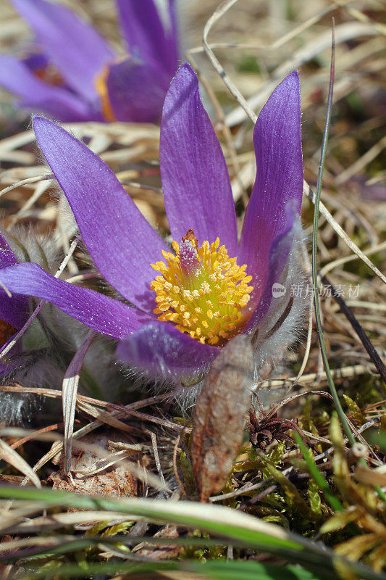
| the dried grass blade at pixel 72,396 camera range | 10.4 centimetres |
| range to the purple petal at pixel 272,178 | 10.7 centimetres |
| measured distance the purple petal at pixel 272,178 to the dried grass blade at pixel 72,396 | 4.1 centimetres |
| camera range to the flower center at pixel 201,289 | 11.1 centimetres |
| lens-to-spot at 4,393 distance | 10.8 centimetres |
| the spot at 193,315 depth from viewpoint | 11.1 centimetres |
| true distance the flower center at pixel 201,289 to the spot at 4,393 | 3.1 centimetres |
